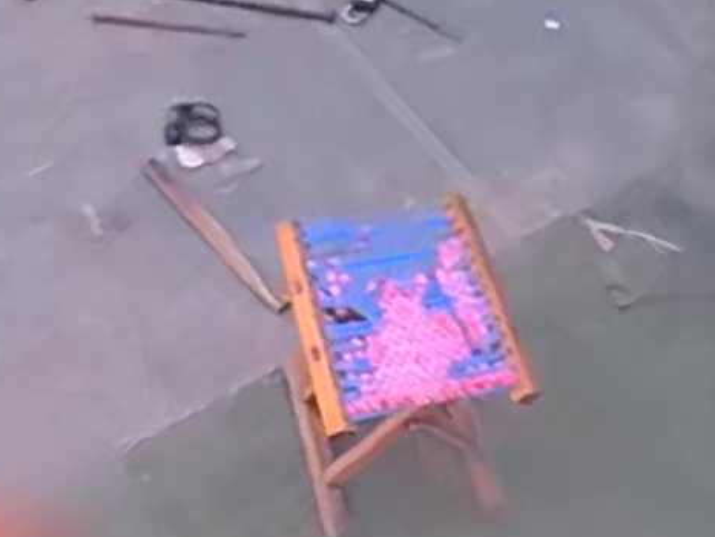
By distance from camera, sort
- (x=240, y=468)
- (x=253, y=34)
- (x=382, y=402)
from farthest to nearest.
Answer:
1. (x=253, y=34)
2. (x=240, y=468)
3. (x=382, y=402)

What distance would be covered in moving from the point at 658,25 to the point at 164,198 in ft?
3.044

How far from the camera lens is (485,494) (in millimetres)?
1351

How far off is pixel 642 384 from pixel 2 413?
0.882 m

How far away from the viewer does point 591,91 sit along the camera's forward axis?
6.049 ft

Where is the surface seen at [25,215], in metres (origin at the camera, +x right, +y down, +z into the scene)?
(-0.514, -0.080, 1.690)

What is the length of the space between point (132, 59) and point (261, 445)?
80.3cm

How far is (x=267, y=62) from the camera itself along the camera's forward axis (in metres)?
1.873

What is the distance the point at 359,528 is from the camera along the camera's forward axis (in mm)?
1345

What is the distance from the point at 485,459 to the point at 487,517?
0.079 metres

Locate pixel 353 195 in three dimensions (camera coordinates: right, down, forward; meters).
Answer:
(-0.005, -0.114, 1.709)

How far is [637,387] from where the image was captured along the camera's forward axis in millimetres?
1447

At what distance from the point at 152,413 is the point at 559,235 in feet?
2.219

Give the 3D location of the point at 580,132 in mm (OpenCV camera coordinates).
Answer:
(373, -225, 1789)

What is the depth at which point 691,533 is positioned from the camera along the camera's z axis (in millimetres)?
1320

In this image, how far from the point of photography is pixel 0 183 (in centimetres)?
173.0

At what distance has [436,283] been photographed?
1.260m

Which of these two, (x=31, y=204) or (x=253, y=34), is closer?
(x=31, y=204)

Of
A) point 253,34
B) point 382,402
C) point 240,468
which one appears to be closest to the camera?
point 382,402

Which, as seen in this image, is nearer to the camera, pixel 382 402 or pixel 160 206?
pixel 382 402

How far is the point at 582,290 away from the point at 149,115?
77.5cm

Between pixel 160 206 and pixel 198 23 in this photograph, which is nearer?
pixel 160 206

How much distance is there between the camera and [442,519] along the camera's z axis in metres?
1.341
